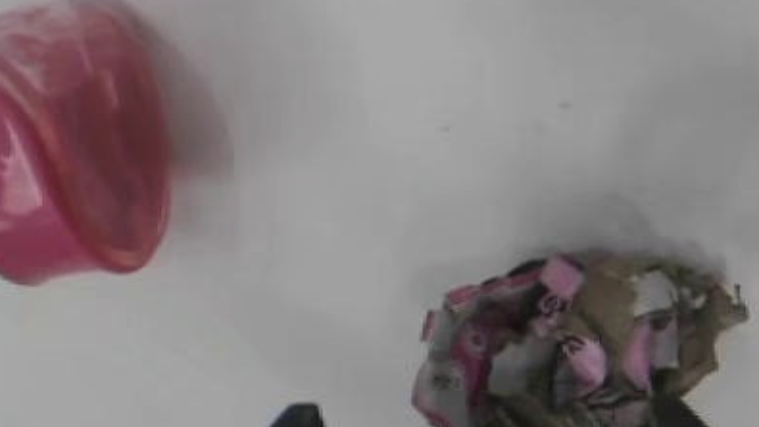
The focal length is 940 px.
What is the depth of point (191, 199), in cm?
16.3
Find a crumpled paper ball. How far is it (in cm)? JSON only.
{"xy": [567, 364], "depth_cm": 15.1}
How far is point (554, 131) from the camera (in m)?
0.154
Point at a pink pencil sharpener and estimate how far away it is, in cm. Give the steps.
Pixel: (45, 160)
Endpoints: (28, 7), (60, 275)
Apparent size = sqrt((60 - 28)^2 + (275 - 7)^2) = 270 px
True size ≈ 3.8 cm
Distance = focal length * true size / apparent size = 940 * 3.8 / 270 = 13.2 cm
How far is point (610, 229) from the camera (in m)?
0.159
